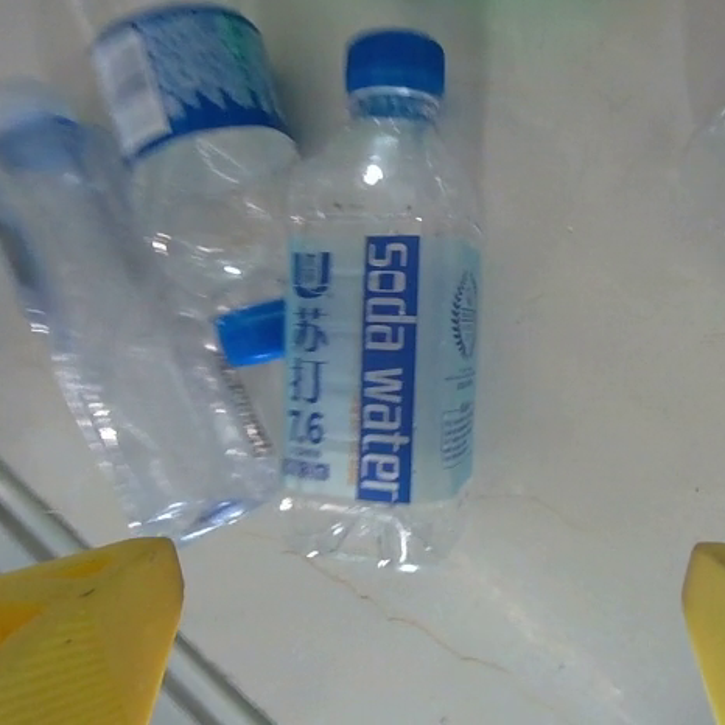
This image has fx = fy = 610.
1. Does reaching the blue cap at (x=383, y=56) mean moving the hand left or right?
left
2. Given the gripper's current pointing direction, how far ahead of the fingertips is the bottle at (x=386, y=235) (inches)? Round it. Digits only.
4
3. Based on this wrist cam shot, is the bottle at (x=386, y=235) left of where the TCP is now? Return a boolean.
true
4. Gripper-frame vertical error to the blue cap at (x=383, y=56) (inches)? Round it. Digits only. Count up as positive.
3
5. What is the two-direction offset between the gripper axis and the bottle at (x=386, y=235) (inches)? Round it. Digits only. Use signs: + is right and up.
[-1, 1]
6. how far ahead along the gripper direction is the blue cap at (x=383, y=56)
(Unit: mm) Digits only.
140
